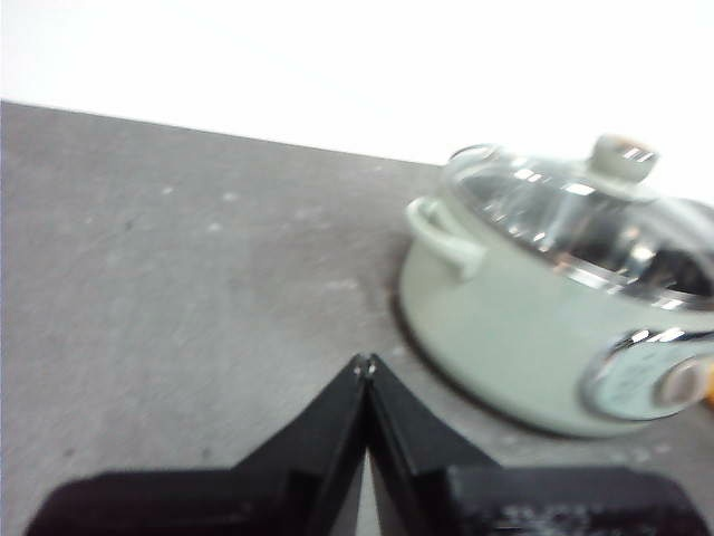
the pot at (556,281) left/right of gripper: Right.
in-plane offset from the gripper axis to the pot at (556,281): Right by 12 centimeters, down by 4 centimeters.
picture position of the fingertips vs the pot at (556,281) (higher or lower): Lower.
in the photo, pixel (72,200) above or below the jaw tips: Above.
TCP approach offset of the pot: 17 centimeters.
